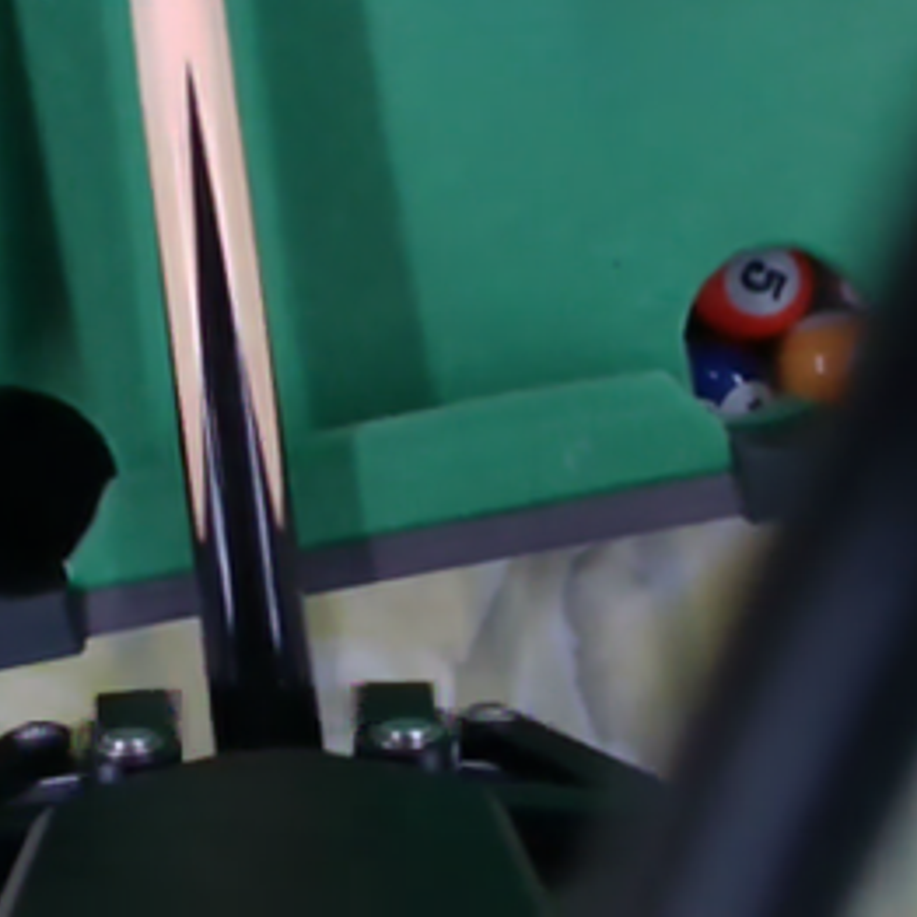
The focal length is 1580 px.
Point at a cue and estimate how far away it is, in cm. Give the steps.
Location: (183, 64)
Endpoints: (155, 209), (249, 197)
Span in pixels = sqrt((249 - 155)^2 + (209 - 197)^2) = 95 px
Physical span: about 1.6 cm
Distance = focal length * physical span / span in pixels = 1580 * 1.6 / 95 = 26.6 cm
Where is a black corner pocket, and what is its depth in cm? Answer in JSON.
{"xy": [5, 495], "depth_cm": 29.1}
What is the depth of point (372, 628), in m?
0.352
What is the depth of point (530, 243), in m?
0.296
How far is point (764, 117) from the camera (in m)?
0.294
